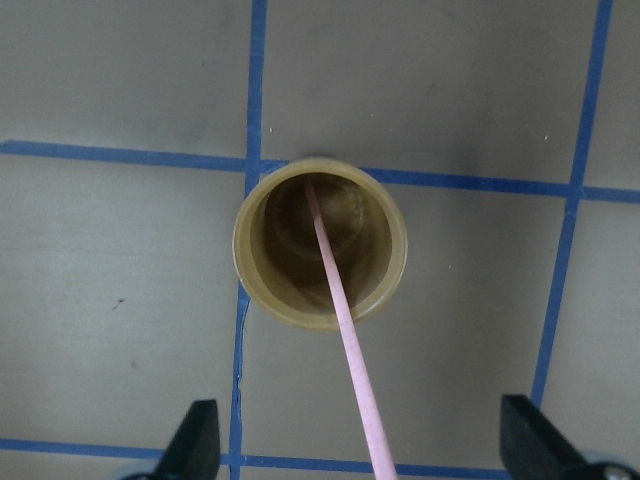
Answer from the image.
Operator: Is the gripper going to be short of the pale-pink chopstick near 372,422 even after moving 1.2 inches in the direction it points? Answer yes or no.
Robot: No
